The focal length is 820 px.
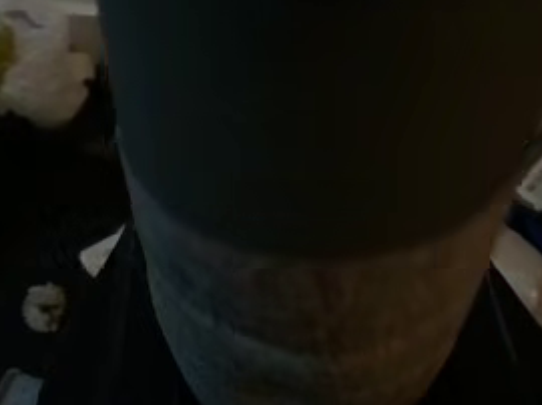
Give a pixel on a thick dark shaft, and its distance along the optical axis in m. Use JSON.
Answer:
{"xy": [334, 29], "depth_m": 0.046}

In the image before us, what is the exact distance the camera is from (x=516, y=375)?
0.069 m

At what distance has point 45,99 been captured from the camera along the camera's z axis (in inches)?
32.29

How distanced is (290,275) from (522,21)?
24 mm

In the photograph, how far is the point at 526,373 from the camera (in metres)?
0.069

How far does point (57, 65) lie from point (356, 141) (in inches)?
31.99

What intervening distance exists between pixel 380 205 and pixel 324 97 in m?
0.010

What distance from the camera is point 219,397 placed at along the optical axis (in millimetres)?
65

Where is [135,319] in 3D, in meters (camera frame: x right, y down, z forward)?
(-0.011, 0.010, 0.070)

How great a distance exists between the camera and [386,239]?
58 millimetres

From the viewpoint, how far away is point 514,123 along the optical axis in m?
0.054

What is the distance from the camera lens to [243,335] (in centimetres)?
6.0

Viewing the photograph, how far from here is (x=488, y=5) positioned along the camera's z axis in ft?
0.148

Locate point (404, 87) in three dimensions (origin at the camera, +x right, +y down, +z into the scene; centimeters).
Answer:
(0.8, -0.7, 4.8)
